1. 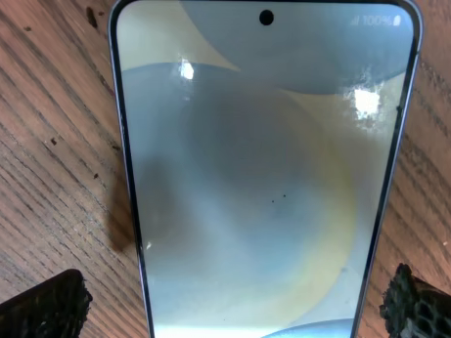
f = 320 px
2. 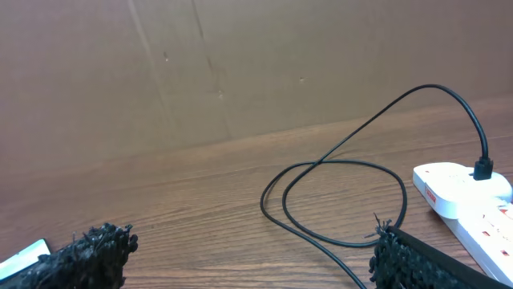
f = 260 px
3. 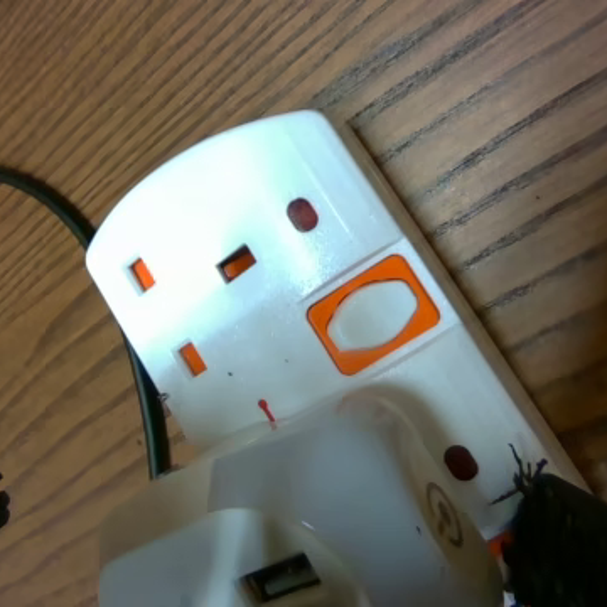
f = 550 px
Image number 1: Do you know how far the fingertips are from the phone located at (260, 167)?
It measures 3.7 centimetres.

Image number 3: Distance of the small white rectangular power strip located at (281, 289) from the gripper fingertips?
Around 4.0 centimetres to the small white rectangular power strip located at (281, 289).

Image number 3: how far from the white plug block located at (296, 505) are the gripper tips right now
1.7 centimetres from the fingertips.

